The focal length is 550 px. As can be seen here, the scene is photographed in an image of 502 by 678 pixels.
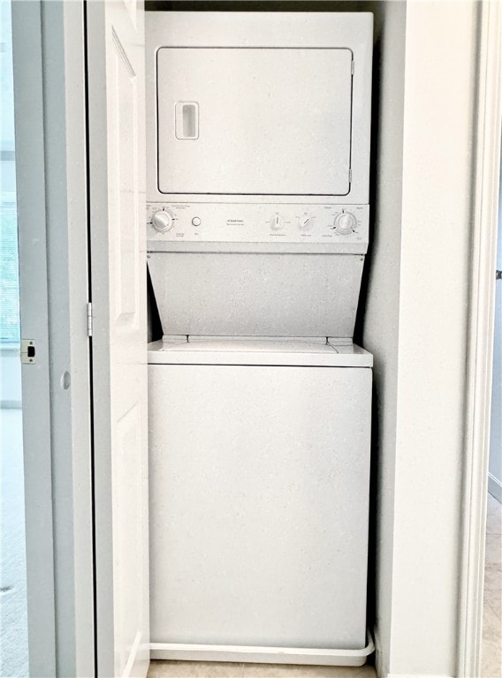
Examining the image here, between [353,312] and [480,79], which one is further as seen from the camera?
[353,312]

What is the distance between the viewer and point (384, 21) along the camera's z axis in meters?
1.74

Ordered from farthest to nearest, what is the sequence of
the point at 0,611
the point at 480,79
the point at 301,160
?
the point at 301,160 → the point at 480,79 → the point at 0,611

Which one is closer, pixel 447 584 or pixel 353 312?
pixel 447 584

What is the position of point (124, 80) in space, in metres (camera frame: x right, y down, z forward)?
(-0.30, -0.62, 1.31)

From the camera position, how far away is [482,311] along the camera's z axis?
4.91ft

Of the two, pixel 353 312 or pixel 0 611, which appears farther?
pixel 353 312

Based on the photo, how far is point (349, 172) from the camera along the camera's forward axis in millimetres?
1760

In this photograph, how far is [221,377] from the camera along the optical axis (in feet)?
5.51

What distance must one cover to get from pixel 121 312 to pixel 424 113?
983 millimetres

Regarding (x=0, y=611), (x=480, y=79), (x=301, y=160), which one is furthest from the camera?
(x=301, y=160)

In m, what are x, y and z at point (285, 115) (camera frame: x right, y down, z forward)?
(0.11, -0.72, 1.75)

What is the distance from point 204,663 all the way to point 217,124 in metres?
1.73

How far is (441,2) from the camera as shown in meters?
1.47

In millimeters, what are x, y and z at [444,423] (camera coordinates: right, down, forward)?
(546, 239, 1547)

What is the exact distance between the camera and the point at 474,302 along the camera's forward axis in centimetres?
150

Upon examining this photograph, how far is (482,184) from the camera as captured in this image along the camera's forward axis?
1.48 metres

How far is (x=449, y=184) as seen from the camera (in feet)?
4.94

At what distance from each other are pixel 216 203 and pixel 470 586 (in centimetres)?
137

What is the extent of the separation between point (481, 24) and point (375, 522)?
150 cm

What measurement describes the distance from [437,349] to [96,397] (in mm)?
937

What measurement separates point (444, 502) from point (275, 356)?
64 centimetres

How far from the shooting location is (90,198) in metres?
1.10
